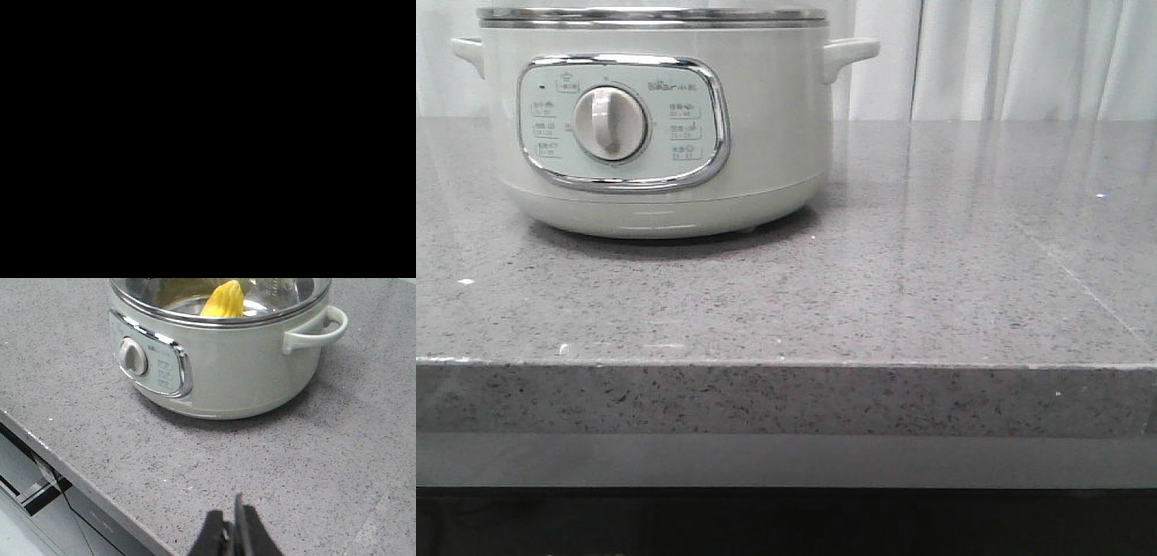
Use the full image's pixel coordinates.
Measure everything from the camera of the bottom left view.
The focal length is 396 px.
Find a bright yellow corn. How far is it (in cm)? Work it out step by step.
Pixel: (223, 300)
Edges: (209, 298), (243, 298)
Size in pixels = 243 - 209 = 34 px
Physical size ~ 4.3 cm
Depth = focal length * physical size / size in pixels = 396 * 4.3 / 34 = 50.1 cm
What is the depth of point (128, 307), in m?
0.383
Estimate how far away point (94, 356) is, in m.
0.541
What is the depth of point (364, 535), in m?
0.363
